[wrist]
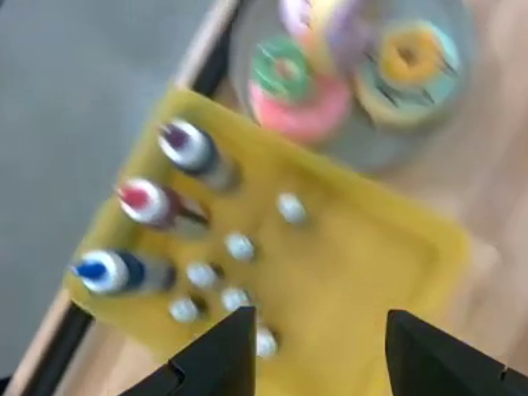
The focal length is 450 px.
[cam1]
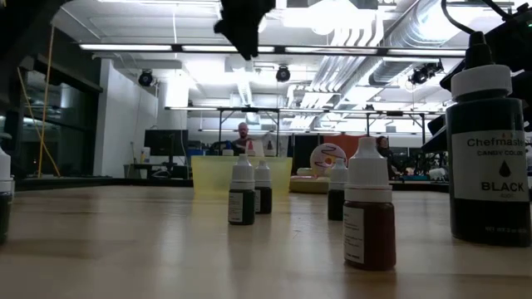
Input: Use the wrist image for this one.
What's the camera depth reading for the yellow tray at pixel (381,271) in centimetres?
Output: about 36.8 cm
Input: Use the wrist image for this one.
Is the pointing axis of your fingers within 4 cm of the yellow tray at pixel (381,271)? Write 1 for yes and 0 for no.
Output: 0
